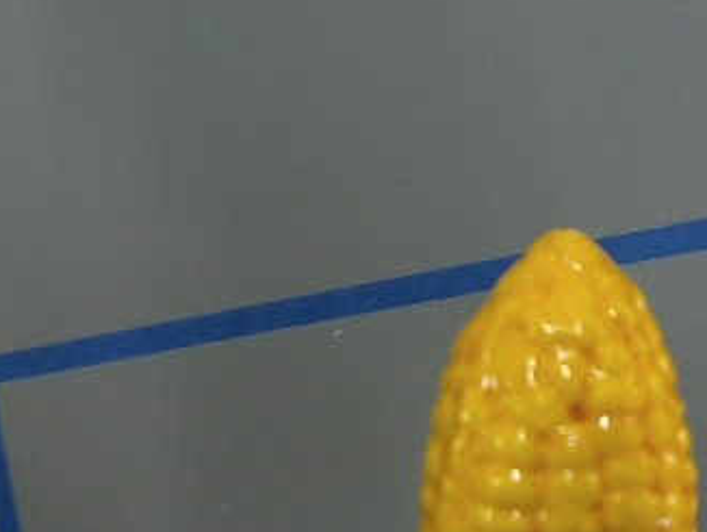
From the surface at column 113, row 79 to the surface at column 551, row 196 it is 15.8 centimeters.
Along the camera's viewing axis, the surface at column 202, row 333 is 35.9 centimeters out.
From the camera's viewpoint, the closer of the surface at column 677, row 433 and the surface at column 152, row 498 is the surface at column 677, row 433.
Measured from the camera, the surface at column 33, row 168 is 36.8 centimeters away.
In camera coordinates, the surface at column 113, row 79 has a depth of 35.8 centimeters.
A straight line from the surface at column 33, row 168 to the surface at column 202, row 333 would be 8.5 centimeters long.
